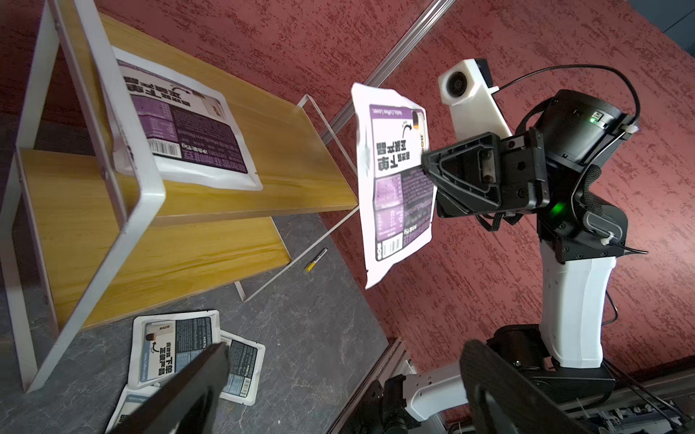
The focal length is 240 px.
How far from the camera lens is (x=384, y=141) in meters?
0.152

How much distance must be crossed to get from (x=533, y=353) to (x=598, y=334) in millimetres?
91

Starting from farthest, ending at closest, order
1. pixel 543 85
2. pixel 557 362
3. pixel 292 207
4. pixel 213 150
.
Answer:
pixel 543 85
pixel 557 362
pixel 292 207
pixel 213 150

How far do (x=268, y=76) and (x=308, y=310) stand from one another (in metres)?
0.576

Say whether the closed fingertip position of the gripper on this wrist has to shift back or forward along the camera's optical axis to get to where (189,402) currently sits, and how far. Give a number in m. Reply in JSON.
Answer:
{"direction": "back", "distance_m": 0.022}

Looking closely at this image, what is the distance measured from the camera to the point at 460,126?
0.263m

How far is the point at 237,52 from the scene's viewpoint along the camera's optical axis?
537 millimetres

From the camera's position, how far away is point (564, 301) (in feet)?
1.020

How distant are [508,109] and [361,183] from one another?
724 millimetres

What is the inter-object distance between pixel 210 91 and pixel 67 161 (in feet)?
0.664

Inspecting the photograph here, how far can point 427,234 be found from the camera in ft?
0.721

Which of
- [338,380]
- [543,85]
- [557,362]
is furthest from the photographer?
[543,85]

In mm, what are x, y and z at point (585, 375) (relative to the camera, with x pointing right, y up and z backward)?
(322, -202, -327)

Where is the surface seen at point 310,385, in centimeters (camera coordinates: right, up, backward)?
(-7.5, -34.4, -52.8)

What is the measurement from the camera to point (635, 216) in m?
0.557

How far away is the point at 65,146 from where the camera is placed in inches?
17.26

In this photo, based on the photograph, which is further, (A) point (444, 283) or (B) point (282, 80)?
(A) point (444, 283)

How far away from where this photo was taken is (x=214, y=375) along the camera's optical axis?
86mm

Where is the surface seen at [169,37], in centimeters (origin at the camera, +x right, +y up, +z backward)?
(-32.5, 30.9, -45.2)

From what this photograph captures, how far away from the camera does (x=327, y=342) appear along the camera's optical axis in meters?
0.623

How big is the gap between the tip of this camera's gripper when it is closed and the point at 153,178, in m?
0.132

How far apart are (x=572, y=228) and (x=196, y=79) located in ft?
1.401

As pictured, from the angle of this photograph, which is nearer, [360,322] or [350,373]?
[350,373]

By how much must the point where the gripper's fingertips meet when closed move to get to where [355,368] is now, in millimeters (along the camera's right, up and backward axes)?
(27, -328, -549)

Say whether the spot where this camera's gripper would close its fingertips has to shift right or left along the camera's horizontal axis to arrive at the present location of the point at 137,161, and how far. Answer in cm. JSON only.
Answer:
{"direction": "left", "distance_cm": 11.2}

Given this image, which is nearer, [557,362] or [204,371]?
[204,371]

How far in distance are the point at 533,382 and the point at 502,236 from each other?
1.367 feet
